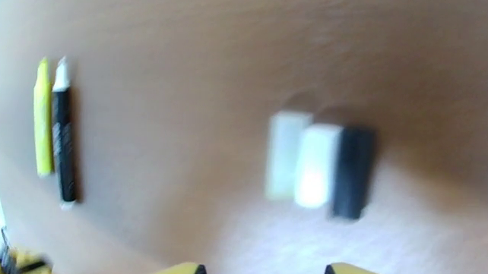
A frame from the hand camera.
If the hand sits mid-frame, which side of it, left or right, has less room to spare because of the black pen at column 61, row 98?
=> Left.
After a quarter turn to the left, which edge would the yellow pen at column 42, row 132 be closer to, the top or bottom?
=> Bottom.
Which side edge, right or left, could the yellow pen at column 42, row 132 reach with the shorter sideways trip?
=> Left.
